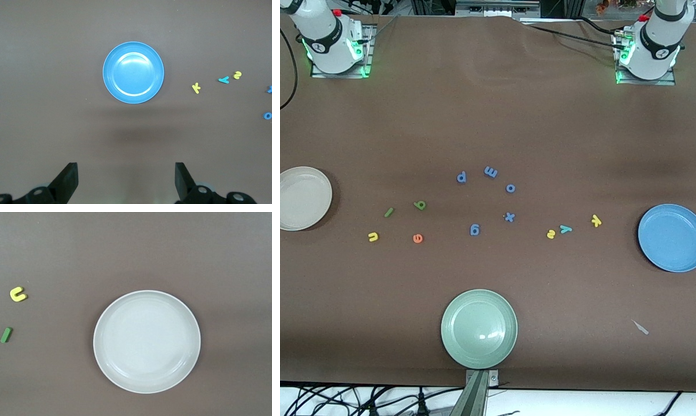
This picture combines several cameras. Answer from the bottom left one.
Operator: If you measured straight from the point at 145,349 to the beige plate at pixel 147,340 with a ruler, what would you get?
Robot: 1.8 centimeters
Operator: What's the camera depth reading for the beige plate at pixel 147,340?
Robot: 52.7 centimeters
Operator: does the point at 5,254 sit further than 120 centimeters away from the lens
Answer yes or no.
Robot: no
